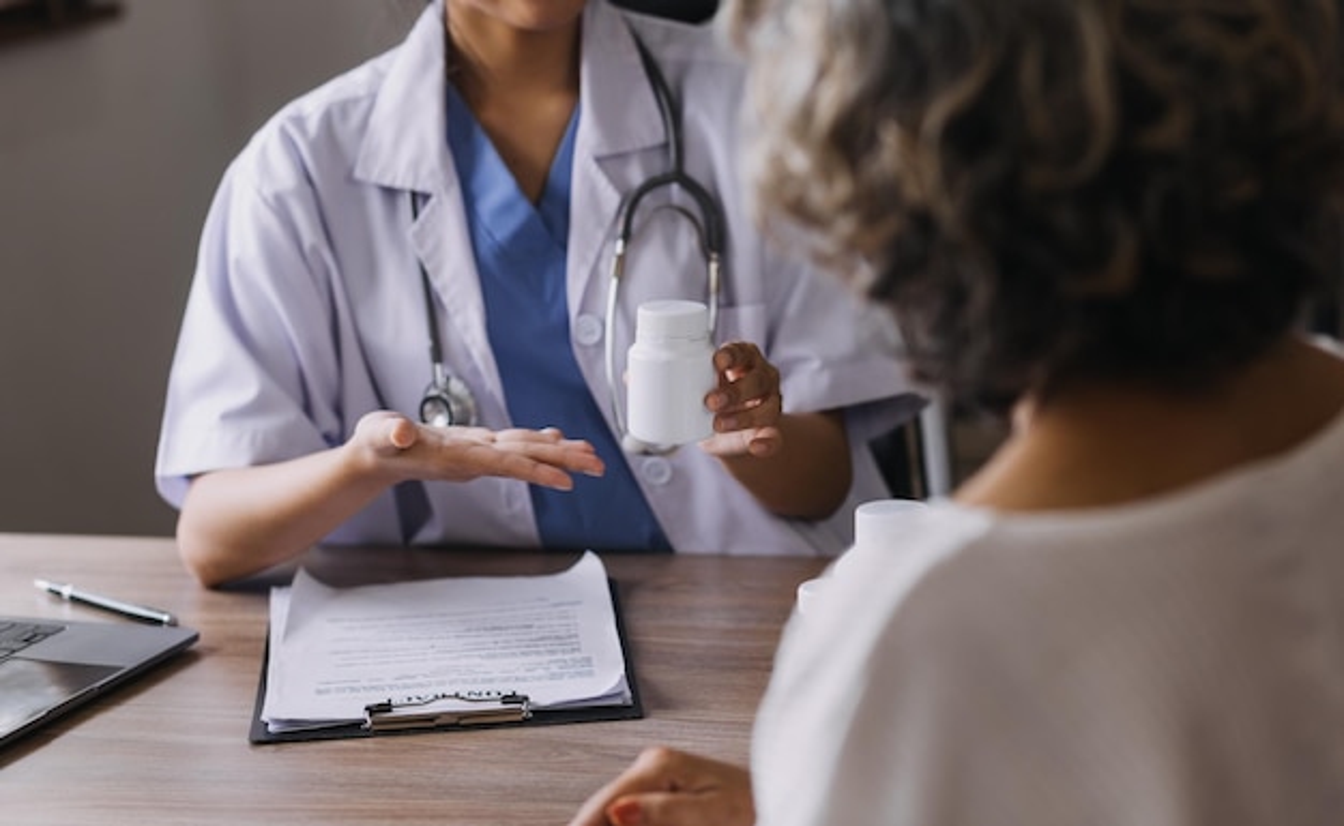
Question: What's the grasp width for the ballpoint pen? In meters, please.
Answer: A grasp on the ballpoint pen requires a jaw opening of about 0.01 metres.

Question: From where this photo was taken, how far away is the printed document? In meters, please.
Answer: The image puts the printed document at a depth of 1.90 metres.

Question: The white pill bottle at pixel [670, 374]: how long? In meters, please.
Answer: The length of the white pill bottle at pixel [670, 374] is about 0.09 metres.

